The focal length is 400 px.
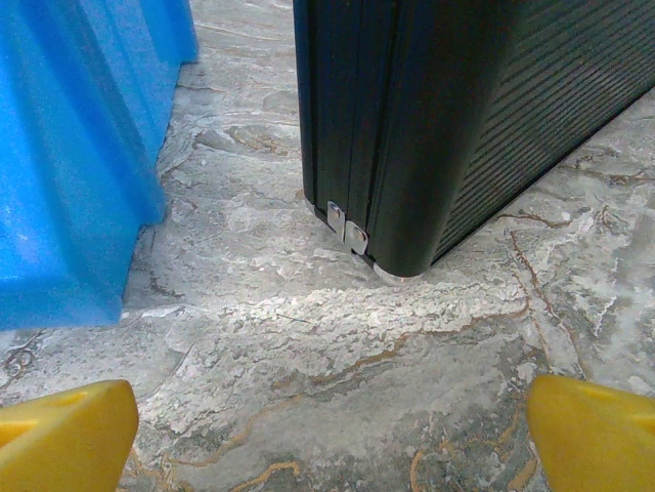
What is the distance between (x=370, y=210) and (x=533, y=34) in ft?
0.212

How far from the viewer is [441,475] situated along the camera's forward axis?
12.7cm

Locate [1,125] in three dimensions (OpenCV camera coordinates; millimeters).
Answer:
(-76, -28, 91)

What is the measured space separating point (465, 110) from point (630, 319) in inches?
5.11

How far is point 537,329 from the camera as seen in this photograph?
15.7 centimetres

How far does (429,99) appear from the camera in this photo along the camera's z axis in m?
0.090

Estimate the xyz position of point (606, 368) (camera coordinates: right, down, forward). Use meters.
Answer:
(0.104, 0.046, 0.148)

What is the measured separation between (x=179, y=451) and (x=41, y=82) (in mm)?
116

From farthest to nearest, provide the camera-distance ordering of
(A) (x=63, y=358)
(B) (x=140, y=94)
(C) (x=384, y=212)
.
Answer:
(B) (x=140, y=94), (A) (x=63, y=358), (C) (x=384, y=212)

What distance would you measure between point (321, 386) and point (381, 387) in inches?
0.84

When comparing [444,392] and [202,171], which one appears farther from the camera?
[202,171]

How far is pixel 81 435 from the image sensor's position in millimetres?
75

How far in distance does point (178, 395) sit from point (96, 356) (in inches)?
1.44

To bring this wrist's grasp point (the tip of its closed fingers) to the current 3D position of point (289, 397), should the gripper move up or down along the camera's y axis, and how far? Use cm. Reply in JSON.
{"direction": "down", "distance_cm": 1.8}

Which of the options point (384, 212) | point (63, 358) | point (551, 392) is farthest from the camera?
point (63, 358)

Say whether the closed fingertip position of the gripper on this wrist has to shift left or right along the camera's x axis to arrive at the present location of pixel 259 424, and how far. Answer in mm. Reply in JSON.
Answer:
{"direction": "left", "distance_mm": 25}

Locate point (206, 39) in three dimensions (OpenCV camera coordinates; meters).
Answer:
(-0.088, -0.148, 0.283)

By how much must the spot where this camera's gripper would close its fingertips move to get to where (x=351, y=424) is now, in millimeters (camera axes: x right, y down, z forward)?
(7, 26, 43)

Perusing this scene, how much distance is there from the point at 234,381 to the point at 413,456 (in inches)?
2.62

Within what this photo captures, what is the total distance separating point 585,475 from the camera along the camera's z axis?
0.075m

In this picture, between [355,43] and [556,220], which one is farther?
[556,220]

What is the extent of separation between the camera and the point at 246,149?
0.217 meters

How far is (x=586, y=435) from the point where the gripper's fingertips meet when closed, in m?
0.051

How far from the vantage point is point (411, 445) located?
0.133 m

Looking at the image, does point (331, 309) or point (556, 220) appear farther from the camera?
point (556, 220)

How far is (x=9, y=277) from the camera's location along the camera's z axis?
0.104 meters

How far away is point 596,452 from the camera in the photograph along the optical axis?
7.2 centimetres
